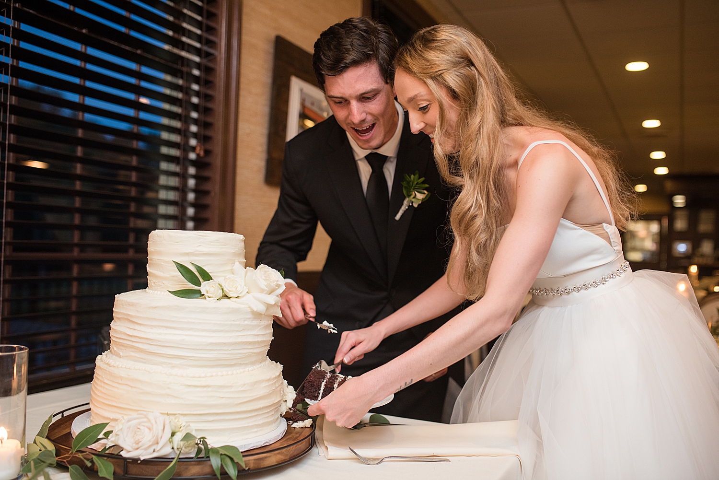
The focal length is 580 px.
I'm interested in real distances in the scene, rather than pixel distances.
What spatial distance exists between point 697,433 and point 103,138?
214 cm

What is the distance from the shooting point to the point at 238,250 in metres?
1.25

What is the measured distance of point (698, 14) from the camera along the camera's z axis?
4066 millimetres

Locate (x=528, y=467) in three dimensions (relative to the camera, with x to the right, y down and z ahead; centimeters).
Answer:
(36, 48, 123)

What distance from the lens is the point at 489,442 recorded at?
1.28 metres

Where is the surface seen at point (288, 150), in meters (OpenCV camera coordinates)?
(-0.28, -0.36, 2.32)

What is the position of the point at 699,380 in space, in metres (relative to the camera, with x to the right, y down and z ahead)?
(0.81, 0.34, 1.38)

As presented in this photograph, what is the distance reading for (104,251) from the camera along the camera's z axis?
7.36 feet

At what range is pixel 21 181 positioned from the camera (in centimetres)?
195

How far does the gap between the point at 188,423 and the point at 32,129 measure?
139 cm

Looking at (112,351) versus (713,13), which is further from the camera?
(713,13)

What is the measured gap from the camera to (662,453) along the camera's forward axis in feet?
4.09

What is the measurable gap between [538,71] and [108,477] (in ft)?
17.3

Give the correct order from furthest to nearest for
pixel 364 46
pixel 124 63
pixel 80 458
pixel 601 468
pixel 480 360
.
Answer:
pixel 480 360 > pixel 124 63 > pixel 364 46 > pixel 601 468 > pixel 80 458

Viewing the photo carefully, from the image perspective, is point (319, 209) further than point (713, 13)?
No

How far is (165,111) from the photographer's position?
245 centimetres

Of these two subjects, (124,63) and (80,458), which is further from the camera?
(124,63)

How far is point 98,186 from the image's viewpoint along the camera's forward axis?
2.24m

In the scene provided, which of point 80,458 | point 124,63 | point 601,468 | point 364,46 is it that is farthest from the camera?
point 124,63

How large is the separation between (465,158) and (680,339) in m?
0.70

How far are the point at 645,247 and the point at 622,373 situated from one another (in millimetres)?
12060

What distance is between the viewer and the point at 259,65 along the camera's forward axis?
290 centimetres

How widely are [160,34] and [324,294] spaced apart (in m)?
1.28
